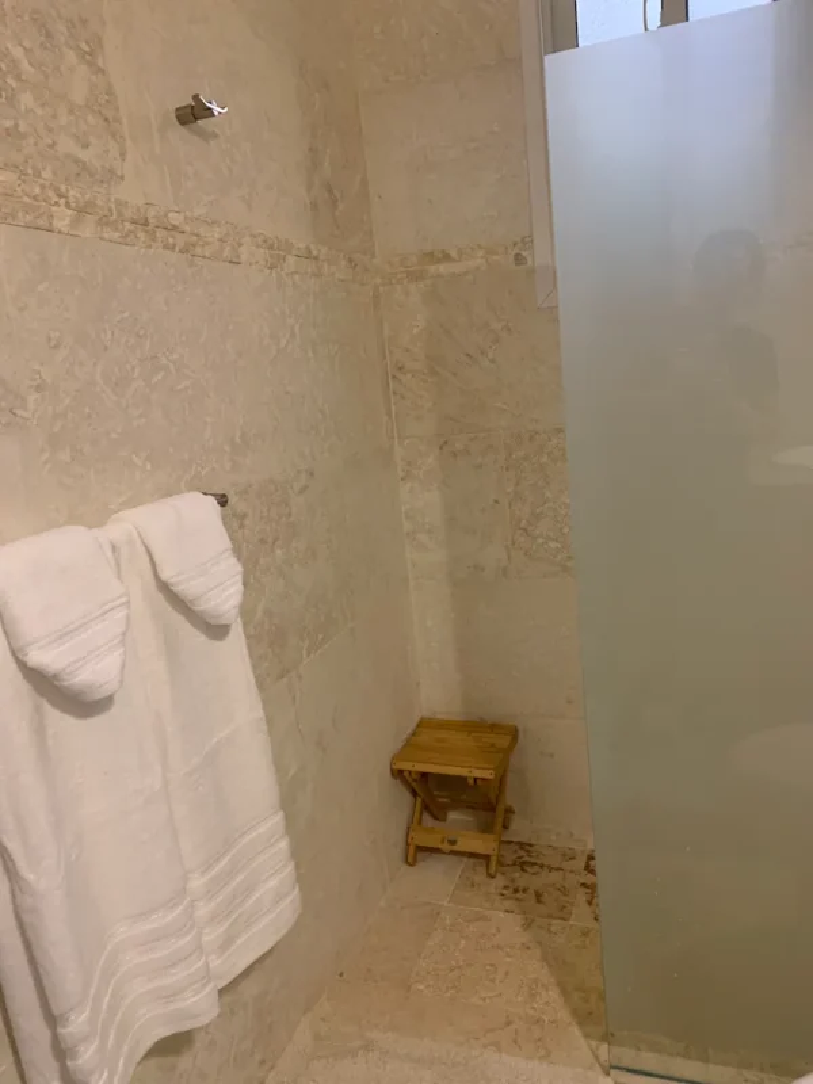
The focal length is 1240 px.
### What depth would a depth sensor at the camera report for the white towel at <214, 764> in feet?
6 ft

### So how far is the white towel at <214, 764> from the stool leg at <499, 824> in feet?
3 ft

